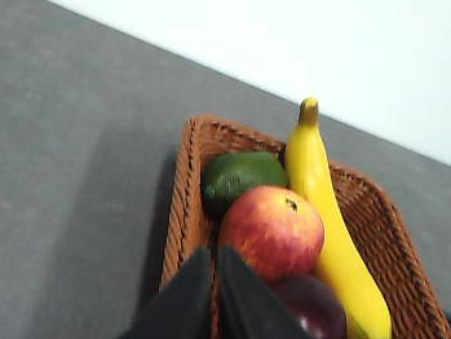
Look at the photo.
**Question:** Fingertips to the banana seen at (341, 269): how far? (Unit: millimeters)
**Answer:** 313

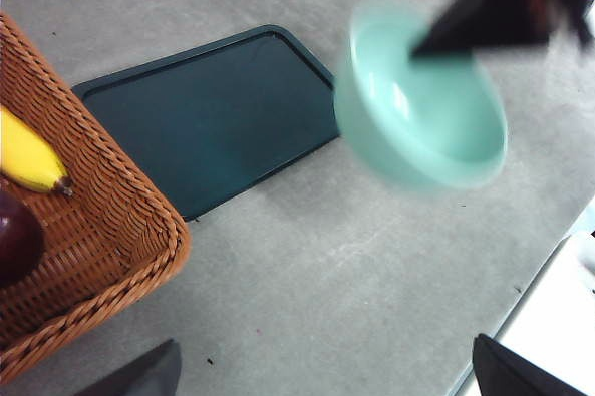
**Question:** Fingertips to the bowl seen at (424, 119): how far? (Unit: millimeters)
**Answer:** 301

